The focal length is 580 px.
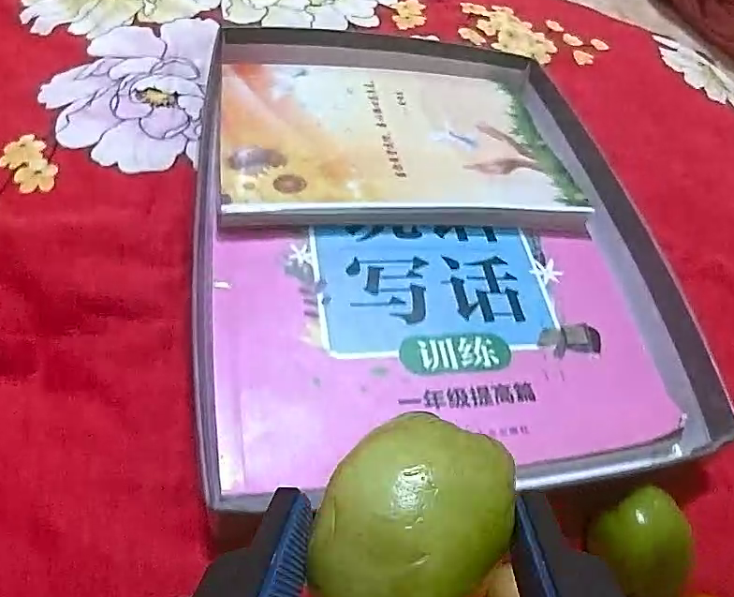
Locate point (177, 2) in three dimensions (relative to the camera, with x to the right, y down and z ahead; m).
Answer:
(-0.148, -0.229, 0.387)

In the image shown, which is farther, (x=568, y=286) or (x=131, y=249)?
(x=568, y=286)

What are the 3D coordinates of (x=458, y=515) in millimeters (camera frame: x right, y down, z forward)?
(17, 40, 100)

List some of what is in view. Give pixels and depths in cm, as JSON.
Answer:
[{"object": "tray", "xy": [653, 268], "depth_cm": 28.3}, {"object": "green guava", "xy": [414, 526], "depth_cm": 9.7}]

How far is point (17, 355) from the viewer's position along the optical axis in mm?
223

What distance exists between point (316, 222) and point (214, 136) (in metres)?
0.08

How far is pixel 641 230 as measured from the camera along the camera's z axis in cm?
29.3

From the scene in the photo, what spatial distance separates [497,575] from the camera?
19.1 centimetres

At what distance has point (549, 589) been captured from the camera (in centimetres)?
8.2

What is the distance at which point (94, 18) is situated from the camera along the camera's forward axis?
0.36m

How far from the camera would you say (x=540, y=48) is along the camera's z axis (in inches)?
17.12

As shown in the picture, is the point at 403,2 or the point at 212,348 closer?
the point at 212,348

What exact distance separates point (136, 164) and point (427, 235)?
0.16 m

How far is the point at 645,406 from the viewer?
0.829ft

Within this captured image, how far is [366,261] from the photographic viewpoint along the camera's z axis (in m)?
0.28

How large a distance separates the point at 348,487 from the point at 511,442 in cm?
14.4

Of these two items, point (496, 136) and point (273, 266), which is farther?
point (496, 136)

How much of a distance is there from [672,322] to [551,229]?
8.8cm
